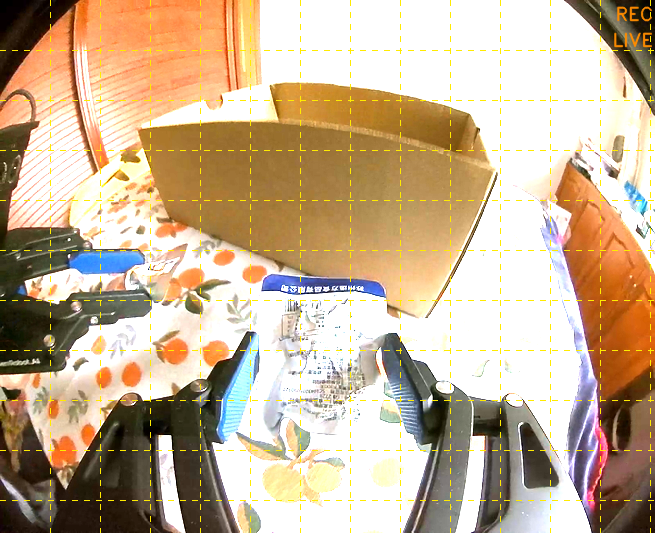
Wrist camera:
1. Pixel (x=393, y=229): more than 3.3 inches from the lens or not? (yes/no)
yes
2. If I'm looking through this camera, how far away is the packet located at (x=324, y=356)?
4.0 inches
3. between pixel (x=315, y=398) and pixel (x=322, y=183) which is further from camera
pixel (x=322, y=183)
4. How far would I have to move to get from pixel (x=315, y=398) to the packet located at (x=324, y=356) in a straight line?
0.7 inches
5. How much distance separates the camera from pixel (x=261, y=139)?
5.1 inches
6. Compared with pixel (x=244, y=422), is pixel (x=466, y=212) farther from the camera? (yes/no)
no
